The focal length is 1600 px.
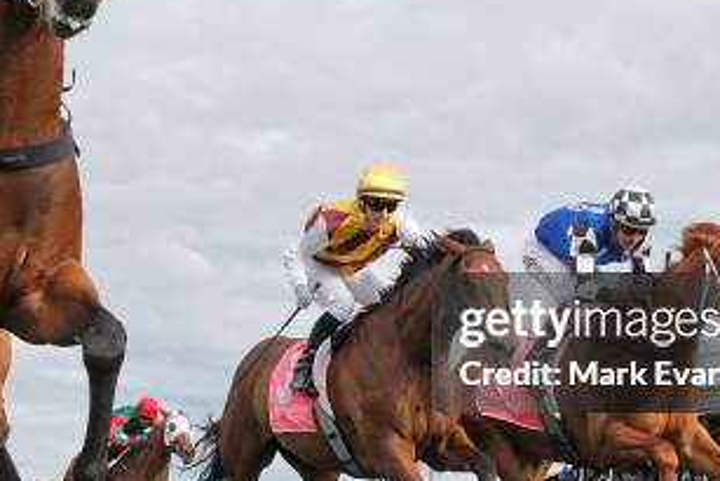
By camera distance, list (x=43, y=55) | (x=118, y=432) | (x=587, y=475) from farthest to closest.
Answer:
(x=587, y=475) > (x=118, y=432) > (x=43, y=55)

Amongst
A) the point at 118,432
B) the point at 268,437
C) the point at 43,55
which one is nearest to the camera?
the point at 43,55

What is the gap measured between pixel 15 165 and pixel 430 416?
20.9ft

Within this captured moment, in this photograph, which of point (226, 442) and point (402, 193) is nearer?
point (402, 193)

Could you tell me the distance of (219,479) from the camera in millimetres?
14778

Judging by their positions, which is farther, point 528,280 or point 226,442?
point 226,442

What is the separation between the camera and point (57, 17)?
14.2 feet

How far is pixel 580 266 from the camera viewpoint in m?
11.8

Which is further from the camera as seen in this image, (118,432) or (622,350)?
(118,432)

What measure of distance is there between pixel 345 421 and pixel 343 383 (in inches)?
10.5

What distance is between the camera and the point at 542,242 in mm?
12332

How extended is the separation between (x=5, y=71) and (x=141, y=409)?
16965 mm

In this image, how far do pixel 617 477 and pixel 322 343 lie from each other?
2067 centimetres

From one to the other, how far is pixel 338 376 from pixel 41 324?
20.7 feet

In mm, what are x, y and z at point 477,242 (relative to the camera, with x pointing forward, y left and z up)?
(10918, -794, -15)

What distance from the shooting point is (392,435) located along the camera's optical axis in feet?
36.1

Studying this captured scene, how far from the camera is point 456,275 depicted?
10709 millimetres

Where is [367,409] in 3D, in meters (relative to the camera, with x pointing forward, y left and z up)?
(11.10, -0.05, -1.16)

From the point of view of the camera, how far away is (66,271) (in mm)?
5241

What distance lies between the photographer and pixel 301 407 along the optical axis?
12758 mm

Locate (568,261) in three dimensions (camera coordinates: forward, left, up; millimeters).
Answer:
(12116, -1565, -157)

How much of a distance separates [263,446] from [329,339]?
2.09m

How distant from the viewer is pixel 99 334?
5237 mm
